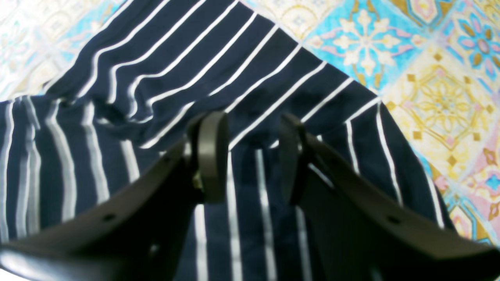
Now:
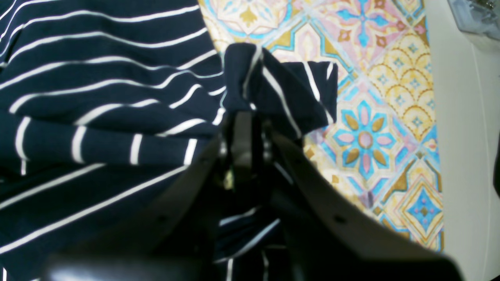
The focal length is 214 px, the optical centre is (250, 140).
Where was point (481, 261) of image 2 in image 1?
out of view
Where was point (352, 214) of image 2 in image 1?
on the gripper
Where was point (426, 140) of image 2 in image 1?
out of view
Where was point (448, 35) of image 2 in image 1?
out of view
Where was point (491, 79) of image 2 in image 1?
out of view
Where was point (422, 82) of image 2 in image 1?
out of view
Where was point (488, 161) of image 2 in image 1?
out of view
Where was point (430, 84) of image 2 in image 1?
out of view
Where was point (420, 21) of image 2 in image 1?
out of view
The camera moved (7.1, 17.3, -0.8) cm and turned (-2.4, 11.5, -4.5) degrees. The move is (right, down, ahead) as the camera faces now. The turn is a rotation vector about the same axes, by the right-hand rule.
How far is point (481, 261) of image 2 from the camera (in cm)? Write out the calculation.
Same point in image 1: out of view, so can't triangulate
Depth: about 21.9 cm
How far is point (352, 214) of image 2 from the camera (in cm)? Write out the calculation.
Same point in image 1: it moves with the camera, so can't triangulate
Depth: about 5.7 cm
